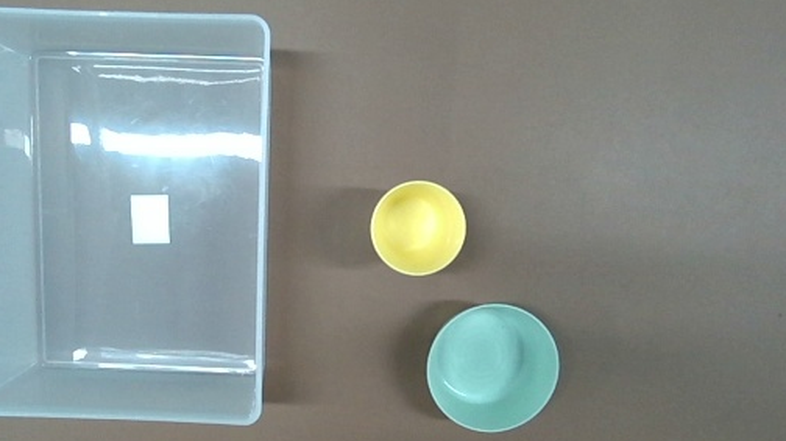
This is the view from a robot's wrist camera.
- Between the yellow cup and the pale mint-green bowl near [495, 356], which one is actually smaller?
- The yellow cup
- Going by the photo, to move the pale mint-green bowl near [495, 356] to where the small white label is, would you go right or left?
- Left
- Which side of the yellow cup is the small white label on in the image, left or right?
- Left
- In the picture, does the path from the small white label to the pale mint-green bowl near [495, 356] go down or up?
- Down
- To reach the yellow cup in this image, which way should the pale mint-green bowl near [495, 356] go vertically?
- Up
